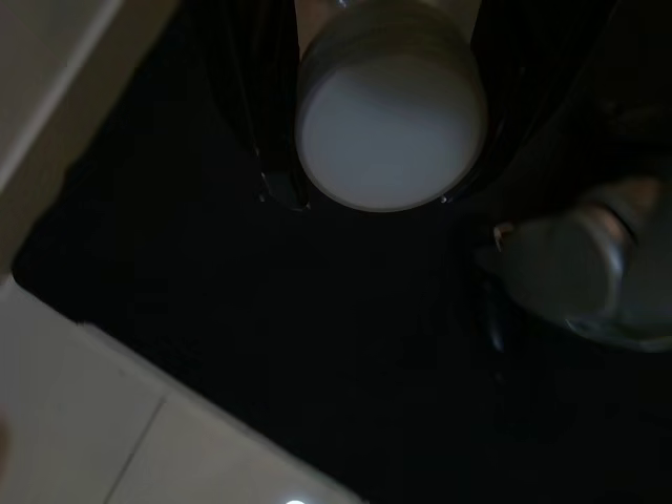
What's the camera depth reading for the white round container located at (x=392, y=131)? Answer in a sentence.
It's roughly 7.7 centimeters from the lens.
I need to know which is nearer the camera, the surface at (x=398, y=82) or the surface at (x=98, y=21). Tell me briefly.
the surface at (x=398, y=82)
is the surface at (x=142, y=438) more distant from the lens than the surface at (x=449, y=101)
yes
